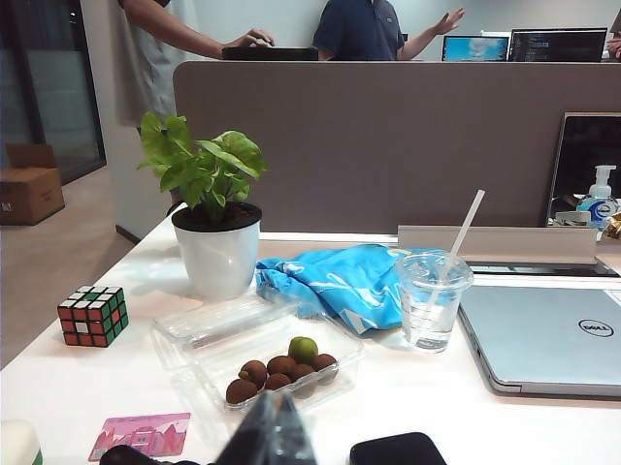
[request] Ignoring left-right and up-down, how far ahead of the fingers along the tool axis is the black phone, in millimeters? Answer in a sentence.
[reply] That'd be 199 millimetres.
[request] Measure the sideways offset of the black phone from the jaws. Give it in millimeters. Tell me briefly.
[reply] About 93 millimetres to the right.
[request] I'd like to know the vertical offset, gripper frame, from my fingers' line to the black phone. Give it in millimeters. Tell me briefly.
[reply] Just 295 millimetres down.
